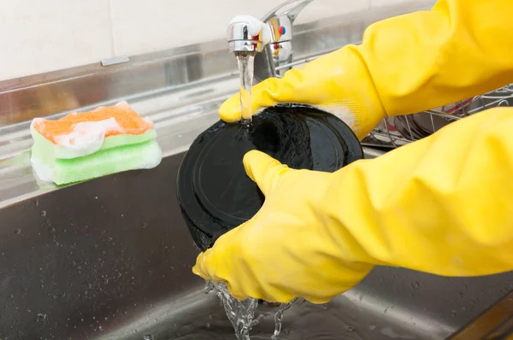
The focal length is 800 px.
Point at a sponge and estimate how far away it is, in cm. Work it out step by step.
Position in the image: (93, 144)
Edges: (32, 153), (155, 136)
Size in the image = √((155 - 32)² + (153 - 136)²) = 124 px
Physical size ≈ 9.5 cm
Depth = focal length × physical size / size in the image = 800 × 9.5 / 124 = 61.3 cm
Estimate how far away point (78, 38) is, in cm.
68.1
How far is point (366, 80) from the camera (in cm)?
57.9
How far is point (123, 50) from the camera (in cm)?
71.2
